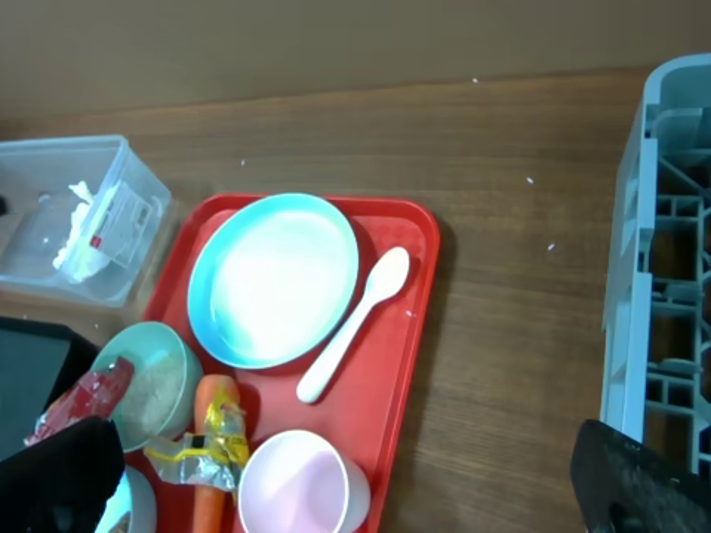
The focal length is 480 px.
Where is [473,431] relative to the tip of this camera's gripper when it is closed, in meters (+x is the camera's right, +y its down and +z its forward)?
(0.092, 0.090, 0.270)

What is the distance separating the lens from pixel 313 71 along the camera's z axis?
0.566 metres

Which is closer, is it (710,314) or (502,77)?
(710,314)

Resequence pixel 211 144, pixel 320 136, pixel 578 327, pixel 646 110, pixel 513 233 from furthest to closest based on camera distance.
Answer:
pixel 211 144
pixel 320 136
pixel 513 233
pixel 578 327
pixel 646 110

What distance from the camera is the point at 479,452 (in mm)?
357

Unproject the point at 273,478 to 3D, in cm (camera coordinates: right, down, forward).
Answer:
(-5.6, 14.5, 32.7)

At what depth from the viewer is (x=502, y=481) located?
34.4cm

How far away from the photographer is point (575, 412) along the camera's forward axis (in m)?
0.347

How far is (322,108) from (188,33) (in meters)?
0.179

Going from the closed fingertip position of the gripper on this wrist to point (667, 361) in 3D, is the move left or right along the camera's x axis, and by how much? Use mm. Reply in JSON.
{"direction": "right", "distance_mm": 206}

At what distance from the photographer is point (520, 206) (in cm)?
43.3

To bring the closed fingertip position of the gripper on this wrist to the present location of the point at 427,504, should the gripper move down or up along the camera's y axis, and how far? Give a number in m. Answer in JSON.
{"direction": "down", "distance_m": 0.140}

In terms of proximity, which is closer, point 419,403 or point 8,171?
point 419,403

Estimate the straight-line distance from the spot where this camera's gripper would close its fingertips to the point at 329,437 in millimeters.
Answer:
320

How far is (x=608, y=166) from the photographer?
0.422 metres

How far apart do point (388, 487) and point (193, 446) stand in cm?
15.5

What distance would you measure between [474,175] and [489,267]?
0.325ft

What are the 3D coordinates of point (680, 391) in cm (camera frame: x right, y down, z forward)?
(21.4, 8.2, 32.0)

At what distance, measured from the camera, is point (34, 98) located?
0.772 metres

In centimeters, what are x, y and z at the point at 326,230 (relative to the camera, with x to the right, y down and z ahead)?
(-2.9, -3.6, 48.0)

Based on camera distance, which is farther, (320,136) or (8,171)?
(8,171)

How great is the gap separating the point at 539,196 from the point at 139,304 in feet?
1.429

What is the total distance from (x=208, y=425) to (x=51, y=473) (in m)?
0.336

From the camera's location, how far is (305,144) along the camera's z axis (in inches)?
22.06

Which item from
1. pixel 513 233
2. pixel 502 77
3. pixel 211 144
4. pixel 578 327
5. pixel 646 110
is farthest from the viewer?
pixel 211 144

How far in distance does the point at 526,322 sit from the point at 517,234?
0.263ft

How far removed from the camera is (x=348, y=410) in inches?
15.79
